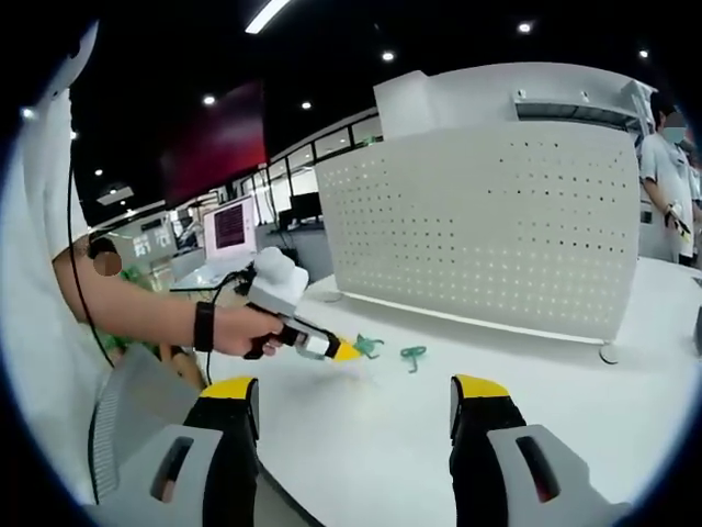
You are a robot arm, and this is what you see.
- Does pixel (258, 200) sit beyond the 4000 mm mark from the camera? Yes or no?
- yes
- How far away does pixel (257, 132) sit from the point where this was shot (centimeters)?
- The camera is 59.5 cm from pixel (257, 132).
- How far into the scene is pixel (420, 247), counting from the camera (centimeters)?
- Approximately 45.0 cm.
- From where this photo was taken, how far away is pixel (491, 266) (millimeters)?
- Roughly 360 mm from the viewpoint.
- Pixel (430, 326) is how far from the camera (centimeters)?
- I'd say 44.4 cm.
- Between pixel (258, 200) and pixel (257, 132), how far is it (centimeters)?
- About 600.4 cm apart.
